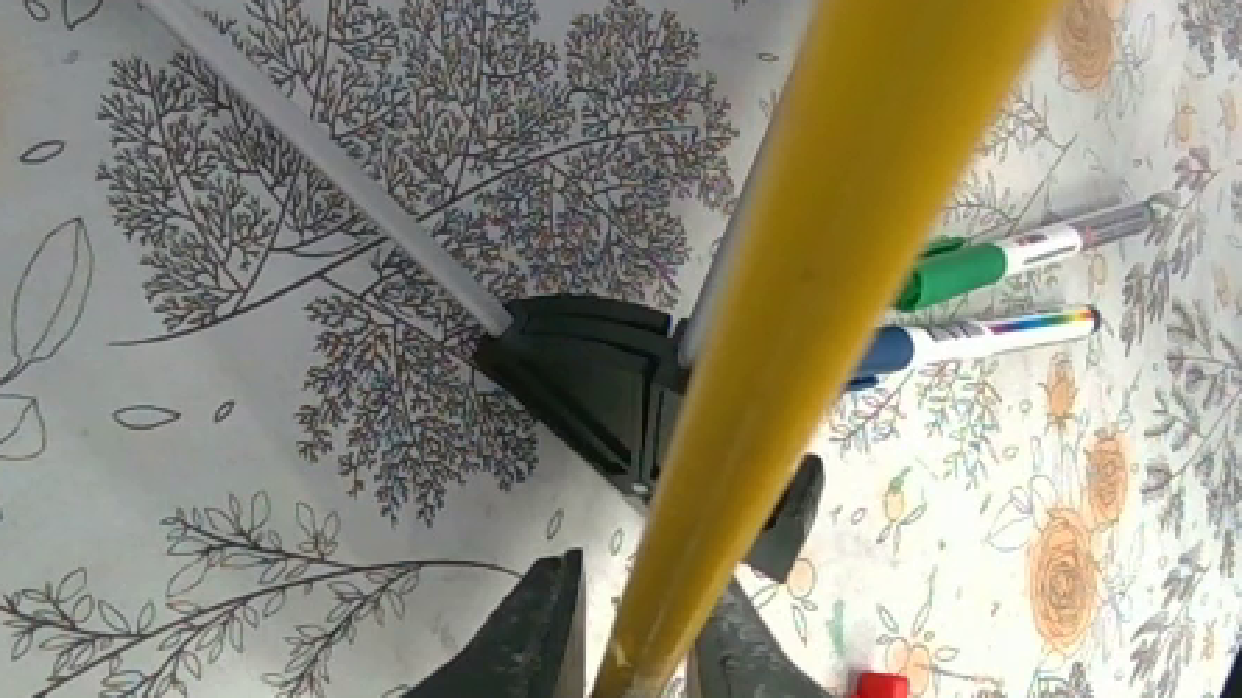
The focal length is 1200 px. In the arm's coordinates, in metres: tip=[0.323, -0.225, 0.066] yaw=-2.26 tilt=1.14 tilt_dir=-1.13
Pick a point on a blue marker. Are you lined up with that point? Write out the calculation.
Blue marker: pixel (964, 342)
Where the gripper would land if it went straight down: (382, 581)
Offset right in the image ≈ 0.158 m
Offset up in the image ≈ 0.057 m
Image right, in the arm's axes = (cos(yaw), sin(yaw)) = (cos(-2.26), sin(-2.26)) = (-0.636, -0.772)
Image up, in the arm's axes = (-sin(yaw), cos(yaw)) = (0.772, -0.636)
Move = offset right · image right + offset up · image up = 0.158 · (-0.636, -0.772) + 0.057 · (0.772, -0.636) = (-0.056, -0.158) m
New position = tip + move = (0.323, -0.225) + (-0.056, -0.158) = (0.267, -0.383) m
Distance to move = √((-0.056)² + (-0.158)²) = 0.168 m
Lined up (within 0.02 m)? 0.168 ≥ 0.02, so no
